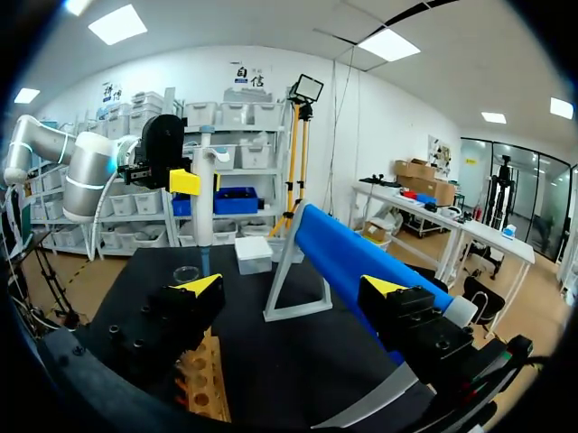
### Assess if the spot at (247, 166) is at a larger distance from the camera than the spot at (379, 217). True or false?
False.

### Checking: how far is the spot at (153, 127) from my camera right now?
Close to 0.20 m.

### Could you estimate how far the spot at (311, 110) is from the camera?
That's 1.74 m.

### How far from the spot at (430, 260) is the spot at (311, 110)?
I'd say 2.03 m.

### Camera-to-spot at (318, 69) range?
Looks like 2.11 m.

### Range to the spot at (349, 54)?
Somewhere near 1.88 m.

